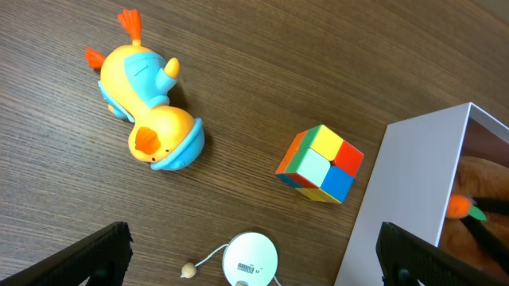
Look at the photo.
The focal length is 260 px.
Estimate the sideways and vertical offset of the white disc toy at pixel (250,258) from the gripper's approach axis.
left by 0.3 centimeters, down by 11.9 centimeters

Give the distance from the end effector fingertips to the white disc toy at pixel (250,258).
roughly 14.8 centimeters

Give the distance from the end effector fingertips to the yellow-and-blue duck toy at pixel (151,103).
roughly 13.7 centimeters

